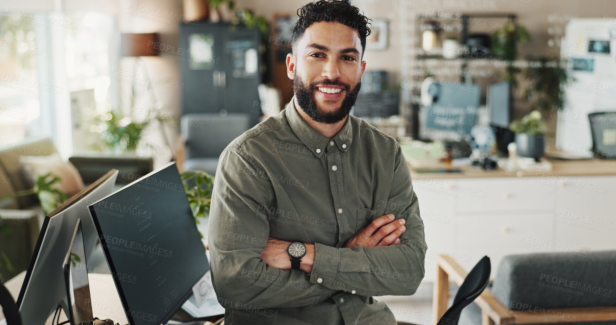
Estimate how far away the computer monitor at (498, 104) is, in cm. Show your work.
Opposite edges: (500, 82), (500, 126)
Physical size ≈ 32.4 cm
Size in pixels = 126 − 82 = 44 px
Focal length ≈ 500 px
Distance = focal length × physical size ÷ size in pixels = 500 × 32.4 ÷ 44 = 368.2 cm
